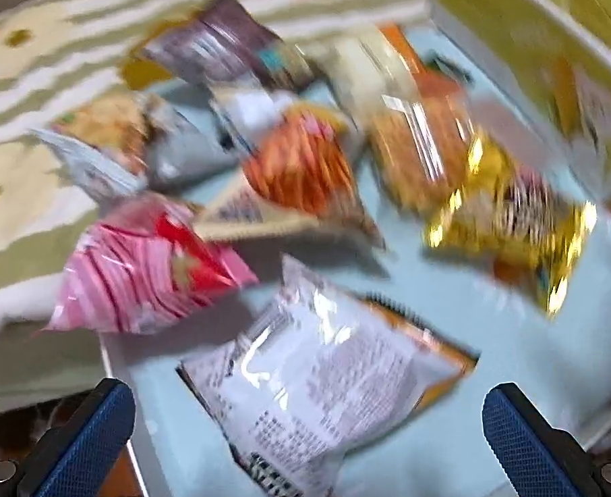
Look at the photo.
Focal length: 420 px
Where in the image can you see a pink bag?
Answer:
(149, 272)
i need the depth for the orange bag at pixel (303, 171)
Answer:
Approx. 0.218 metres
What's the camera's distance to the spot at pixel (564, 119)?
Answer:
Approx. 0.307 metres
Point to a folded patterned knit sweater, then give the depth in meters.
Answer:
Can't see any folded patterned knit sweater
